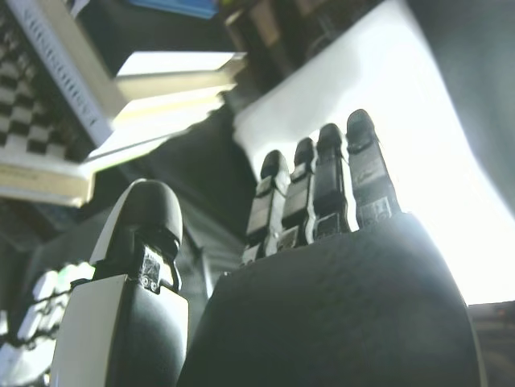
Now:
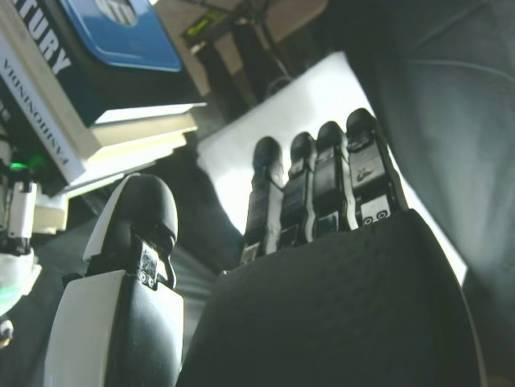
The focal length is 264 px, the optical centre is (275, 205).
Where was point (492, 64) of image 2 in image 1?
out of view
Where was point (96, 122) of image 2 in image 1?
[122, 71]
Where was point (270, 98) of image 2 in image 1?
[310, 62]
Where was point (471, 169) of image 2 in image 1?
out of view
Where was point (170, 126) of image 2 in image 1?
[204, 83]
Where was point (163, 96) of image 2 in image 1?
[195, 44]
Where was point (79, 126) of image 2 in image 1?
[103, 79]
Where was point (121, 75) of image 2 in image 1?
[148, 18]
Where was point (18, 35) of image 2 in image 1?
out of view
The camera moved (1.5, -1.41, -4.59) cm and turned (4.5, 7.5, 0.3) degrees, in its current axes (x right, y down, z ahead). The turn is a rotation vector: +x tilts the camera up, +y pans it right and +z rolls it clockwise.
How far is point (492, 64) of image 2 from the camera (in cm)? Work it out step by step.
In image 1: out of view, so can't triangulate
Depth ≈ 43.2 cm
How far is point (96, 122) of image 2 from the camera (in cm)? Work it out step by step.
In image 1: (122, 71)
Lens distortion: small
With the camera's turn undone = (122, 71) rotated by (-4.5, -7.5, -0.3) degrees = (78, 87)
Shift in y = 87 - 122 = -35 px
Pixels from centre = 87 - 205 = -118 px
Depth = (focal length · move down - pixels from centre · move ahead) / shift = (264 · (-1.41) - (-118) · (-4.59)) / (-35) = (-372.24 - 541.62) / (-35) = -913.86 / (-35) = 26.1 cm
